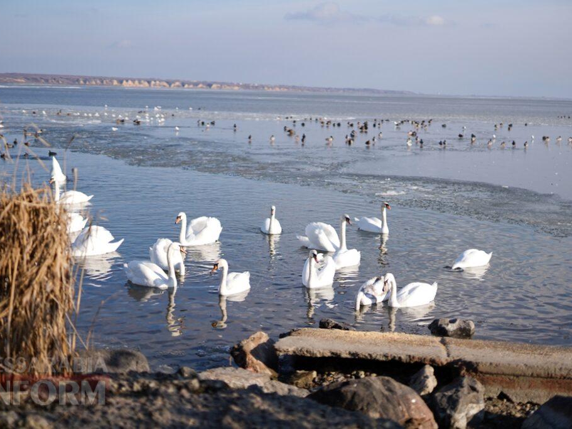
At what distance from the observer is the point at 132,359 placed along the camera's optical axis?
6659 mm

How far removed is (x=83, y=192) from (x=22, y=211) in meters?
14.9

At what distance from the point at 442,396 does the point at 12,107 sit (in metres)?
62.9

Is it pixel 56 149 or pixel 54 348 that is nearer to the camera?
pixel 54 348

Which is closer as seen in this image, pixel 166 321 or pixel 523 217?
pixel 166 321

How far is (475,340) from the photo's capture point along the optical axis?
28.2 ft

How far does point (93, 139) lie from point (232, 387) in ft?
94.0

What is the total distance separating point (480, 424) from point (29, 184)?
489 cm

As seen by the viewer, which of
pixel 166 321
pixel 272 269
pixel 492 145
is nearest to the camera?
pixel 166 321

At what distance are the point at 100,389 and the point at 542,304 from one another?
8.00 m

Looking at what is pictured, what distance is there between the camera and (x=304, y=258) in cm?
1365

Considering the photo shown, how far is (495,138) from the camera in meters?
42.2

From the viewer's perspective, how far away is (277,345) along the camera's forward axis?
26.2ft

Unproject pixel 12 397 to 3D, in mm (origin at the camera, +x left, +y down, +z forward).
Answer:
(2009, 1345, 4980)

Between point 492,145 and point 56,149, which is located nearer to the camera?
point 56,149

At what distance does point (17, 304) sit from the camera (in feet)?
16.8

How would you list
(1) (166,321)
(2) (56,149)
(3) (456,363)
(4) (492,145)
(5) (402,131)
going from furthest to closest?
(5) (402,131) > (4) (492,145) > (2) (56,149) > (1) (166,321) > (3) (456,363)

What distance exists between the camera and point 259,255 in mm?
13489

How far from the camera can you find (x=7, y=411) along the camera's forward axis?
15.7 feet

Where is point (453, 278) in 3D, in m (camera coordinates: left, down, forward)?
(-3.04, 1.16, 12.35)

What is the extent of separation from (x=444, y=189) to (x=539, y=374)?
1452 centimetres

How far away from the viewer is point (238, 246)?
14.2 m

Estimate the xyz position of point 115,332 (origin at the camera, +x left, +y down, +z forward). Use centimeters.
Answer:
(230, 159, 914)
